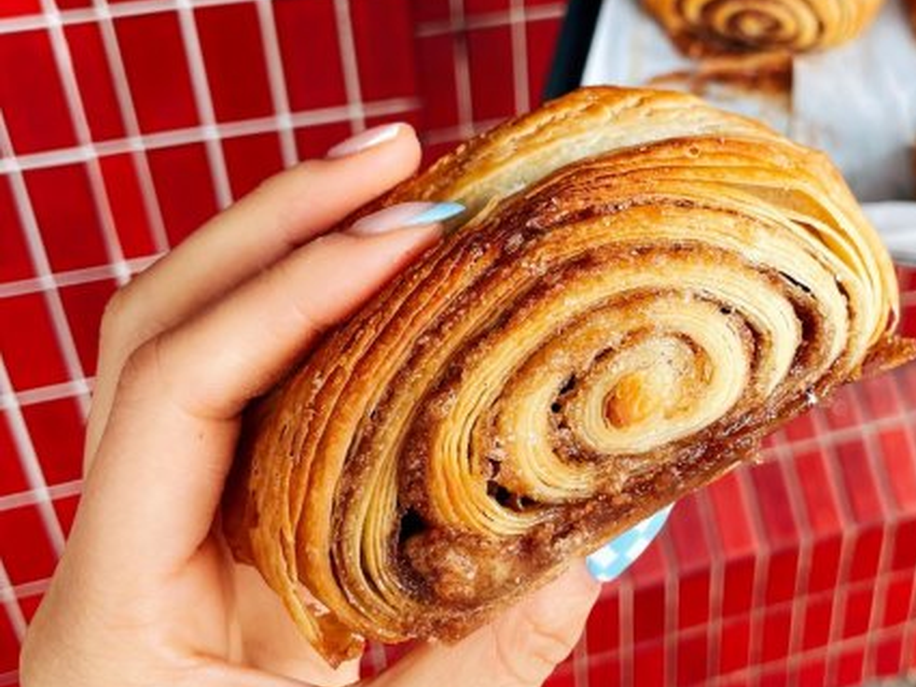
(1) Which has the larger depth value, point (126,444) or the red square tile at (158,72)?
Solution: The red square tile at (158,72) is deeper.
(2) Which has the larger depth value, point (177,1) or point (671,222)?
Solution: Point (177,1) is deeper.
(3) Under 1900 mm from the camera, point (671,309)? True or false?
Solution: True.
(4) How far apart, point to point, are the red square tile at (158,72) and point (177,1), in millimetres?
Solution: approx 51 mm
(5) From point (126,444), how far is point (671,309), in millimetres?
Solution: About 254 mm, straight-line.
